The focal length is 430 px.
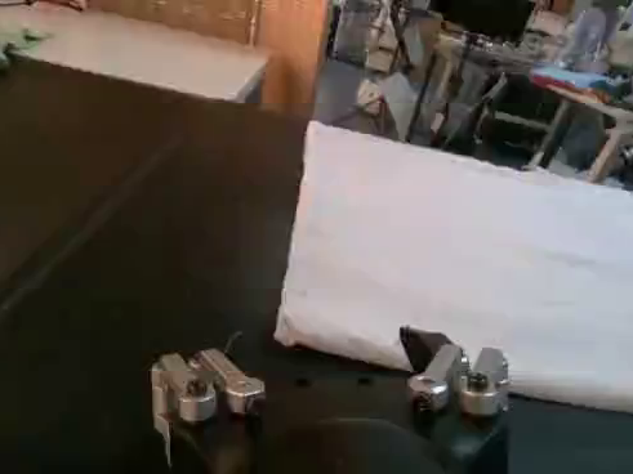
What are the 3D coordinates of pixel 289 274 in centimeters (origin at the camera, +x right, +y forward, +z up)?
(-2.2, 34.2, -3.1)

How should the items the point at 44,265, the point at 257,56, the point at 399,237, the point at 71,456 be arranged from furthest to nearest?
the point at 257,56 > the point at 399,237 > the point at 44,265 > the point at 71,456

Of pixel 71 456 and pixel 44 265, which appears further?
pixel 44 265

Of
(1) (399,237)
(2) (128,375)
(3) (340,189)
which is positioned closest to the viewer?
(2) (128,375)

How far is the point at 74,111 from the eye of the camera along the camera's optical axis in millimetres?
550

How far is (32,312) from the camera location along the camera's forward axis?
25.8 centimetres

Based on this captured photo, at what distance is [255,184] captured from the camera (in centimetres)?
48.1

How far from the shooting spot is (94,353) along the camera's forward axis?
0.798 ft

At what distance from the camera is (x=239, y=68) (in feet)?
3.287

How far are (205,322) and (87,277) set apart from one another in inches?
3.63

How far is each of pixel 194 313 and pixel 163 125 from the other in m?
0.369

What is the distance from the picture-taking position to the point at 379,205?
48.8 cm

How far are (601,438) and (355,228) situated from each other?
0.252 m

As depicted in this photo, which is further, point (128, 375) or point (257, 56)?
point (257, 56)

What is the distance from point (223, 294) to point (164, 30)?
1.230 meters

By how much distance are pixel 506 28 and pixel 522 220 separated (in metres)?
2.009

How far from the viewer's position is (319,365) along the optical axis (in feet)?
0.901

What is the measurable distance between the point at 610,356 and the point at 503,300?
0.086 m

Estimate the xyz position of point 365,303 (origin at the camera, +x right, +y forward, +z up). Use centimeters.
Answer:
(3.8, 33.1, -5.1)

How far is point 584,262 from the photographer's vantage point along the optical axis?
471mm

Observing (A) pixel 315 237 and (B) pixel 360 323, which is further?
(A) pixel 315 237

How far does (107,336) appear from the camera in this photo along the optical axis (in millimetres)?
255

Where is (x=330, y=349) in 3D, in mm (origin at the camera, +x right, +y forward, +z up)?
(9, 286, -76)
